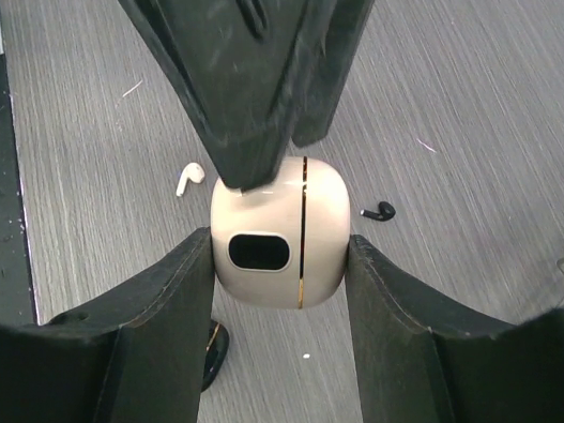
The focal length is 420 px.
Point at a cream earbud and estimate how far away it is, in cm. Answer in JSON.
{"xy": [194, 171], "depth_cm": 35.7}
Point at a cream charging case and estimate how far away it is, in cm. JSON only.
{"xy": [282, 232], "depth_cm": 12.5}
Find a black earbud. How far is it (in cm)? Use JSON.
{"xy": [386, 211], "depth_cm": 38.6}
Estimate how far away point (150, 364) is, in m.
0.074
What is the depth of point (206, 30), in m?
0.091
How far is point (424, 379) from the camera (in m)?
0.060
